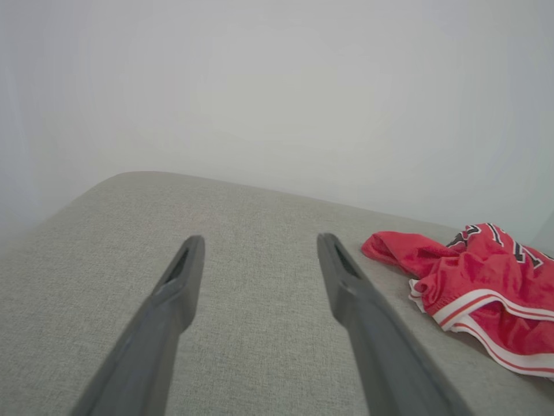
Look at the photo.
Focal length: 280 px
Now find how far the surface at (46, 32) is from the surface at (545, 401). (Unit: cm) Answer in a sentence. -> From the surface at (545, 401) to the surface at (46, 32) it is 92.4cm.
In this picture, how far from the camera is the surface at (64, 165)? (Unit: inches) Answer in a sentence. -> From the viewpoint of this photo, the surface at (64, 165) is 26.2in away.
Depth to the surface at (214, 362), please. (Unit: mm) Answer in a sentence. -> The distance from the camera to the surface at (214, 362) is 228mm.
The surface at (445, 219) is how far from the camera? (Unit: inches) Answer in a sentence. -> The surface at (445, 219) is at a depth of 29.5in.
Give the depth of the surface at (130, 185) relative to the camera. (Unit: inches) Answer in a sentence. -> Looking through the camera, the surface at (130, 185) is about 18.2in away.
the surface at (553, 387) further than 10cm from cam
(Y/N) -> Y
